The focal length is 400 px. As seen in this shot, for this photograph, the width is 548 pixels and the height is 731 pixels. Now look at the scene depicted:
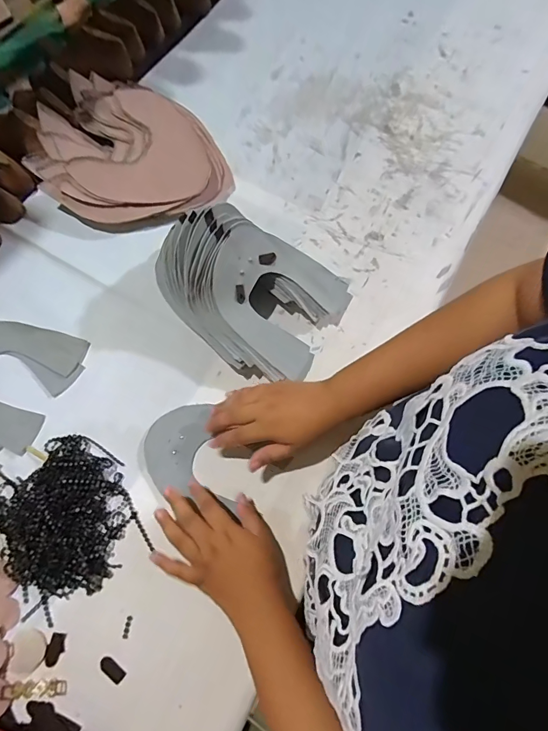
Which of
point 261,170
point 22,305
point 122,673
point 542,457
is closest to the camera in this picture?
point 542,457

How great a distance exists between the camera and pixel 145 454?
466 millimetres

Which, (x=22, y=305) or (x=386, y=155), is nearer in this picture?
(x=22, y=305)

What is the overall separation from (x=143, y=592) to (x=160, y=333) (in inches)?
11.78

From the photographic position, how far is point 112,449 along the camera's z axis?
0.463 metres

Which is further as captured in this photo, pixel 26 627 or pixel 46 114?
pixel 46 114

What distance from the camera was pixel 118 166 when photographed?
0.543 m

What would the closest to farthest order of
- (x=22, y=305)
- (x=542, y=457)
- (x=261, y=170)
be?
(x=542, y=457) → (x=22, y=305) → (x=261, y=170)

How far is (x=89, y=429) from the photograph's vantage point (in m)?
0.471

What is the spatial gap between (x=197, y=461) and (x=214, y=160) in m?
0.422

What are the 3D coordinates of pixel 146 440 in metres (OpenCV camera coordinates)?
(-0.153, 0.090, 0.473)

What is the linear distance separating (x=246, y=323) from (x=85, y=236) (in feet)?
0.923

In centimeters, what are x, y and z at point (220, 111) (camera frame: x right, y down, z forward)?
(-8.4, -39.0, 64.3)

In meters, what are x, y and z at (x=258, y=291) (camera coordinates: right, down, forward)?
(-0.020, -0.094, 0.523)

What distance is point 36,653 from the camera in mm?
388

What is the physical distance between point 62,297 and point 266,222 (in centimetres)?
30.0

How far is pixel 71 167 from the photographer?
0.537 m

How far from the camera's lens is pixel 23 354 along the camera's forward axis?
1.641ft

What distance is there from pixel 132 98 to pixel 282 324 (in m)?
0.375

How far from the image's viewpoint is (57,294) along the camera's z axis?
0.530m

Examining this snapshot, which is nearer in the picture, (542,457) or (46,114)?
(542,457)

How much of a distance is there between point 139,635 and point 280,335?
357 mm

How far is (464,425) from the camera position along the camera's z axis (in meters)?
0.203
